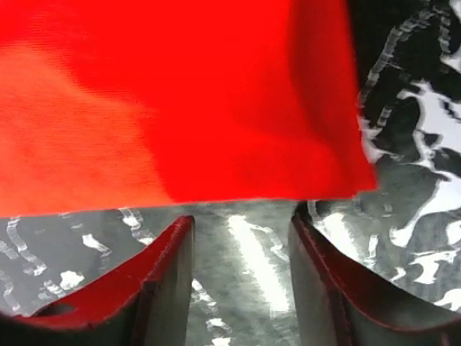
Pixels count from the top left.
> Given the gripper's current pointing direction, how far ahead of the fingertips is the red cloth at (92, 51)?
1.0 inches in the pointing direction.
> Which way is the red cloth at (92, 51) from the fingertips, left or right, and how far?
Should be 1.7 inches left.
